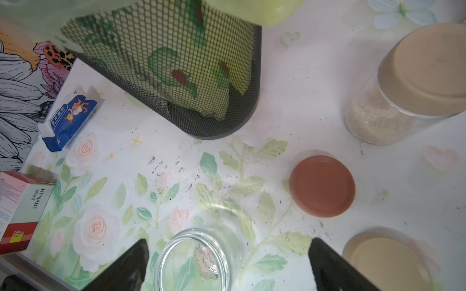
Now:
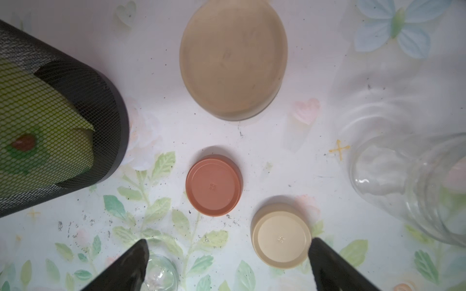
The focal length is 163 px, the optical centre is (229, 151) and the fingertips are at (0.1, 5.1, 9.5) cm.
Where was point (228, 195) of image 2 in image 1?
[335, 200]
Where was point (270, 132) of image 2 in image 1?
[395, 162]
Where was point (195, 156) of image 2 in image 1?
[306, 153]
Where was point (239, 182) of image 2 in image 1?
[352, 192]
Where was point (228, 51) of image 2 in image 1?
[443, 59]
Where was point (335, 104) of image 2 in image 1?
out of view
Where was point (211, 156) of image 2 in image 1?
[327, 158]
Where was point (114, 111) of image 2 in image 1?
[255, 90]
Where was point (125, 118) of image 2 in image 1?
[257, 100]
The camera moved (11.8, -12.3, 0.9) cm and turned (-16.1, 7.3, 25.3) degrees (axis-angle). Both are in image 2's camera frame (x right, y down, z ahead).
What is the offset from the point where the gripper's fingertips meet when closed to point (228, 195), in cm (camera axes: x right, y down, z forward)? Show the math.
Match in image 1: (335, 200)
Lens distortion: small
Corrected for the turn = (335, 200) rotated by (16.1, -7.3, -25.3) degrees = (308, 111)
Shift in y = 111 - 195 = -84 px
Pixels from centre = 111 - 151 = -40 px
Depth = (focal length * move down - pixels from centre * move ahead) / shift = (163 * (-12.3) - (-40) * 0.9) / (-84) = (-2004.9 - (-36)) / (-84) = -1968.9 / (-84) = 23.4 cm
Right of the camera ≈ -0.1 cm
Down from the camera ≈ 5.8 cm
From the fingertips = (right, down, depth) - fingertips = (-0.1, 5.8, 23.4) - (0.1, 5.1, 9.5) = (-0.2, 0.7, 13.9) cm
Between the fingers? no
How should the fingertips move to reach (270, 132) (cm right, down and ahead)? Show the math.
Match in image 1: (395, 162)
Lens distortion: small
Corrected for the turn = (395, 162) rotated by (16.1, -7.3, -25.3) degrees = (348, 52)
Shift in y = 52 - 132 = -80 px
Pixels from centre = 52 - 151 = -99 px
Depth = (focal length * move down - pixels from centre * move ahead) / shift = (163 * (-12.3) - (-99) * 0.9) / (-80) = (-2004.9 - (-89.1)) / (-80) = -1915.8 / (-80) = 23.9 cm
Right of the camera ≈ 6.0 cm
Down from the camera ≈ -2.6 cm
From the fingertips = (right, down, depth) - fingertips = (6.0, -2.6, 23.9) - (0.1, 5.1, 9.5) = (5.9, -7.7, 14.4) cm
Between the fingers? no
